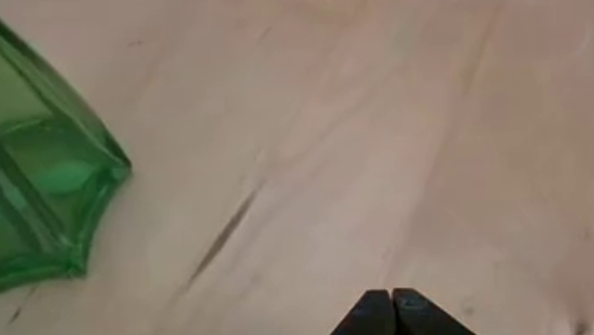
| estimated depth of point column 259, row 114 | 17 cm |
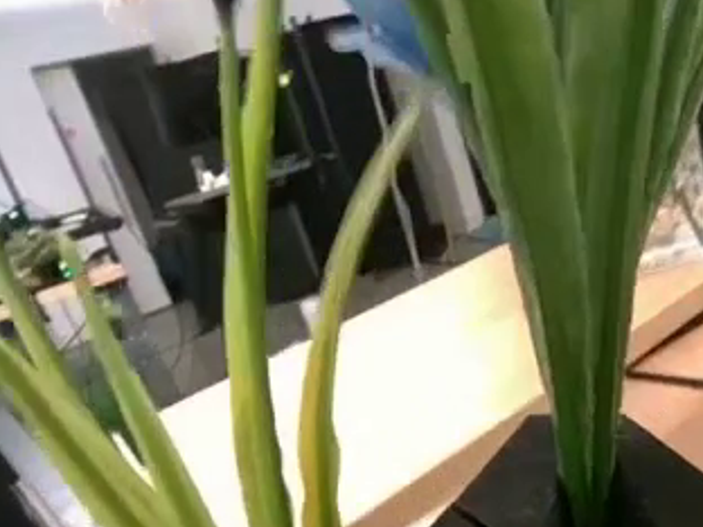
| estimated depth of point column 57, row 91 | 380 cm |
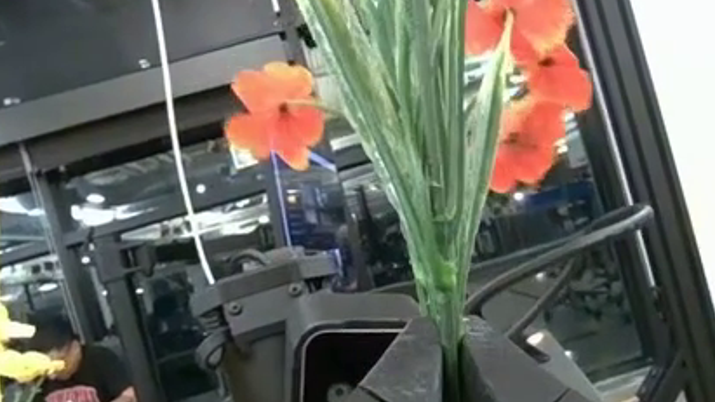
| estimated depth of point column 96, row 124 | 326 cm |
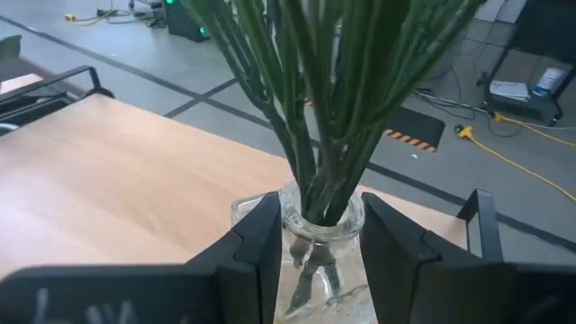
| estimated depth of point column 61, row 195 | 22 cm |
